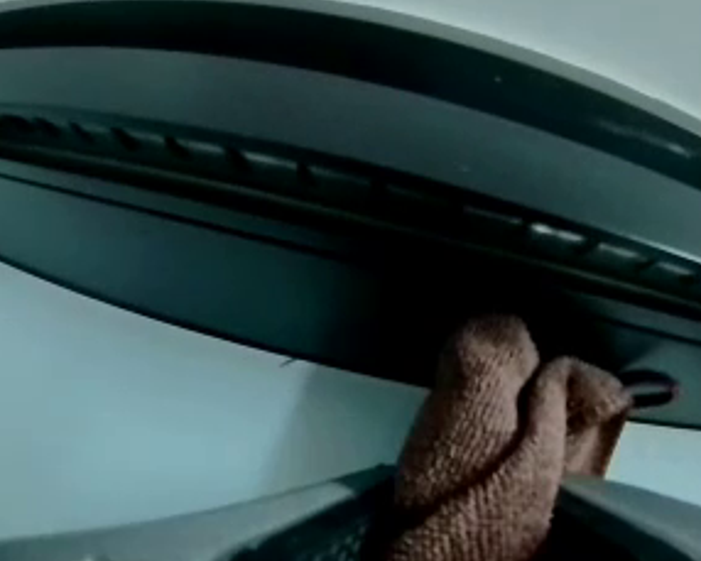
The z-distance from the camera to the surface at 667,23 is 0.08 m.
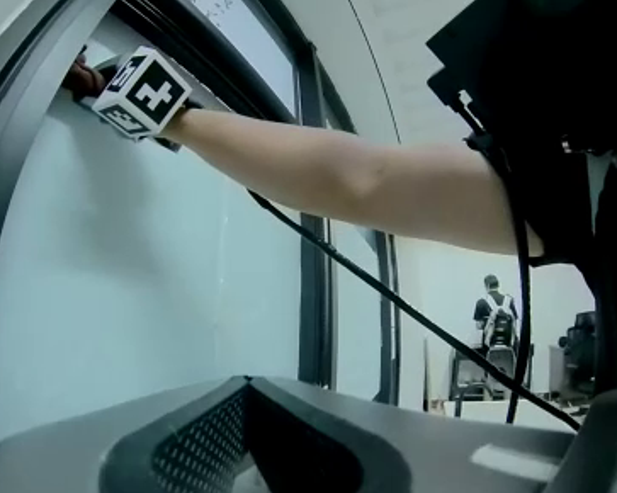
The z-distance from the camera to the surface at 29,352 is 0.18 m.
